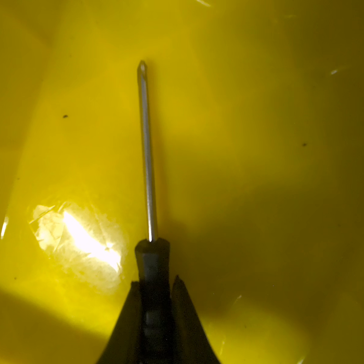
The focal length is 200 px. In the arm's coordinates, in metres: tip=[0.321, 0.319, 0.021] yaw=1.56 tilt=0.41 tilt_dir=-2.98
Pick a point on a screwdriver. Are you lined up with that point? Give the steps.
Screwdriver: at (153, 259)
Where the gripper would land: (163, 296)
Offset right in the image ~ -0.004 m
Offset up in the image ~ 0.021 m
Image right, in the arm's axes = (cos(yaw), sin(yaw)) = (cos(1.56), sin(1.56)) = (0.011, 1.000)
Image up, in the arm's axes = (-sin(yaw), cos(yaw)) = (-1.000, 0.011)
Move = offset right * image right + offset up * image up = -0.004 * (0.011, 1.000) + 0.021 * (-1.000, 0.011) = (-0.021, -0.004) m
Target = tip + move = (0.321, 0.319) + (-0.021, -0.004) = (0.300, 0.315) m
Distance to move = sqrt((-0.021)**2 + (-0.004)**2) = 0.021 m
Lined up (within 0.02 m)? 0.021 >= 0.02, so no
